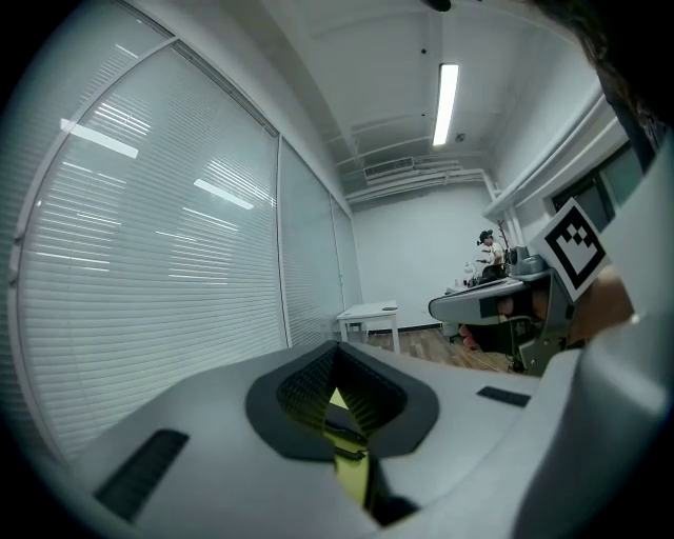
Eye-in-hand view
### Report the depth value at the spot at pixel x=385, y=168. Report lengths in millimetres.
2338mm or so.

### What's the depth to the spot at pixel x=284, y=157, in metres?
Depth: 1.103m.

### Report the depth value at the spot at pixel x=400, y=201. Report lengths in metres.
Looks like 2.886m.

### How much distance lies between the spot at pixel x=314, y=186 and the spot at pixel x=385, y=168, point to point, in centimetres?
Just about 151.5cm.

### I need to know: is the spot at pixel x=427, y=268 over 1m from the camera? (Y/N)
Y

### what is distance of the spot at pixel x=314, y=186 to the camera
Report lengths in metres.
Maybe 1.580m.

